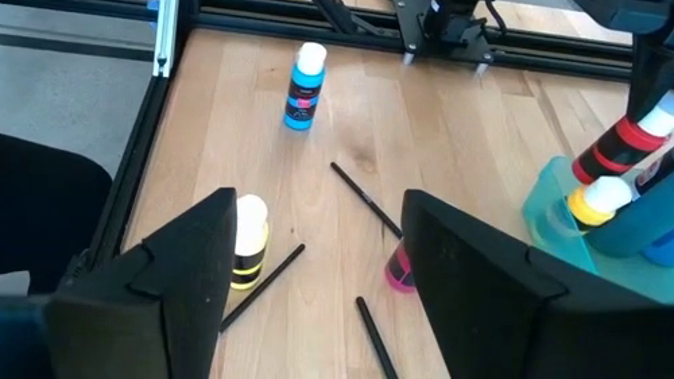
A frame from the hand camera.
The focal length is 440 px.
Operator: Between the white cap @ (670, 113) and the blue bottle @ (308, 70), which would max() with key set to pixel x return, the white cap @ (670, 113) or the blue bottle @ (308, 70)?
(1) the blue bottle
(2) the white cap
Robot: (2)
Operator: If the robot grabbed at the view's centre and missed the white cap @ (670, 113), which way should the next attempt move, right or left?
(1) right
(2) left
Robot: (1)
